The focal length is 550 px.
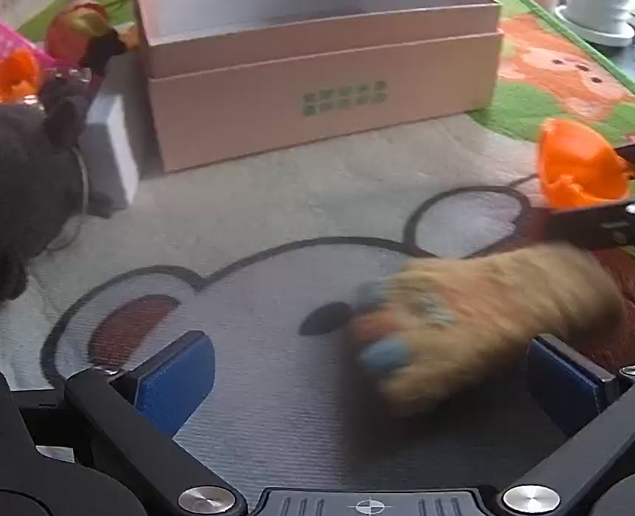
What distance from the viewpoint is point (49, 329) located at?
20.3 cm

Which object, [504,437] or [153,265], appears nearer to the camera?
[504,437]

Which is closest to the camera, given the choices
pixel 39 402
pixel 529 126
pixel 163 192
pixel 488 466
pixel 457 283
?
pixel 39 402

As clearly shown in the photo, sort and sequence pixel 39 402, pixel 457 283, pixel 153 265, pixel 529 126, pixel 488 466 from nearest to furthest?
pixel 39 402, pixel 488 466, pixel 457 283, pixel 153 265, pixel 529 126

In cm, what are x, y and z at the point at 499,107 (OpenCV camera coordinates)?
(11.4, -9.4, 32.5)

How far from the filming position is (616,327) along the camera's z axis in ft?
0.627

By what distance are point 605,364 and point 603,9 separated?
190.0 centimetres

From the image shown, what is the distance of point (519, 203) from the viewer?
0.256m

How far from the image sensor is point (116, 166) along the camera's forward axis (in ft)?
0.780

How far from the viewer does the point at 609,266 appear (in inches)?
8.73

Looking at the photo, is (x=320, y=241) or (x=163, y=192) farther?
(x=163, y=192)

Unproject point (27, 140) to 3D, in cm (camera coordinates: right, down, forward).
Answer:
(-11.7, -4.4, 19.6)

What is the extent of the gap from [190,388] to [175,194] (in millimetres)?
150

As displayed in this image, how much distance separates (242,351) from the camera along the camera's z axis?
0.650ft

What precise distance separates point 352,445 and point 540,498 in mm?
112

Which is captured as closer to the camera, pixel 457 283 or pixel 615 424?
pixel 615 424

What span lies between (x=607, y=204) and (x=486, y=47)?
14.4 centimetres

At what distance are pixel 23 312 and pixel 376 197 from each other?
0.170 m

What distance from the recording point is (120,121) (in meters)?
0.239

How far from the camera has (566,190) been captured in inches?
8.88

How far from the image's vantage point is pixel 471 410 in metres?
0.175

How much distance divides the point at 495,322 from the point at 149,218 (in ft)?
0.530

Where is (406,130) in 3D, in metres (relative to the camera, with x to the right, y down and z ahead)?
(0.049, -0.071, 0.303)
